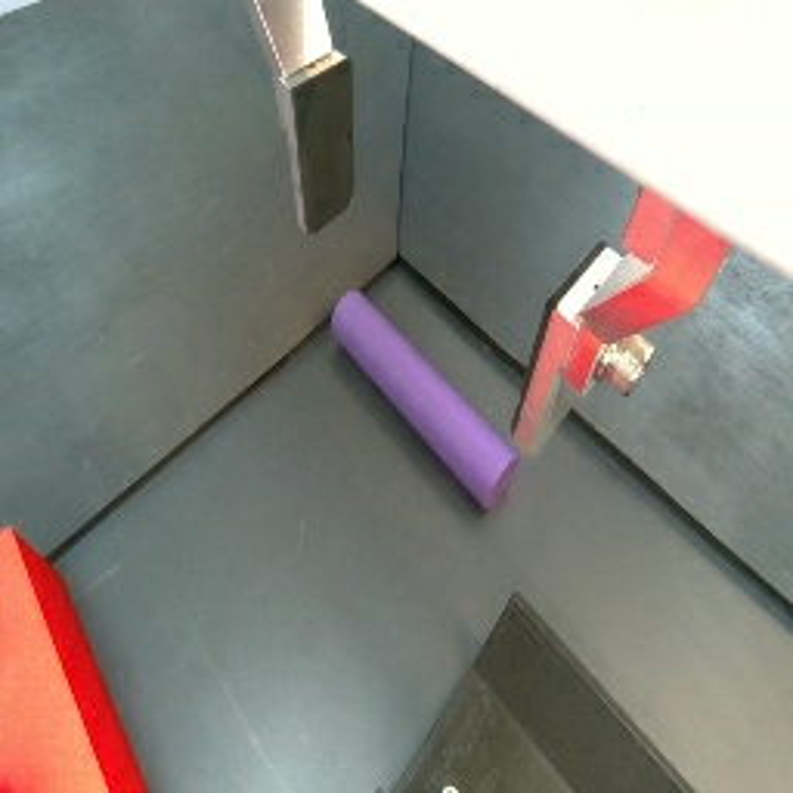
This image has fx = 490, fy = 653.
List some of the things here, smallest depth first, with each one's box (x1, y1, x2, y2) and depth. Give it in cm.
1. red block: [0, 530, 146, 793], 20.7 cm
2. purple cylinder: [331, 291, 517, 508], 30.7 cm

